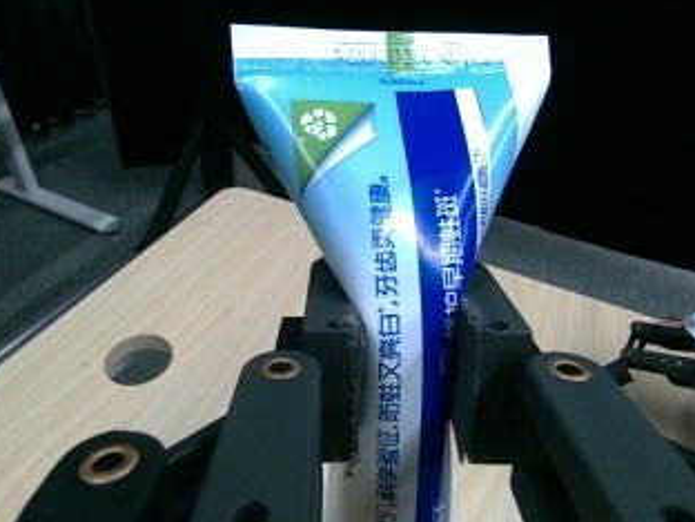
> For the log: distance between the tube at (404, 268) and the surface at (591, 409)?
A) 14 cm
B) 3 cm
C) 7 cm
B
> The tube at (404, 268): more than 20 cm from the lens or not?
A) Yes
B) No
B
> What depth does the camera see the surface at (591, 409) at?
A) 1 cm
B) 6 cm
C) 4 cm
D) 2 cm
B
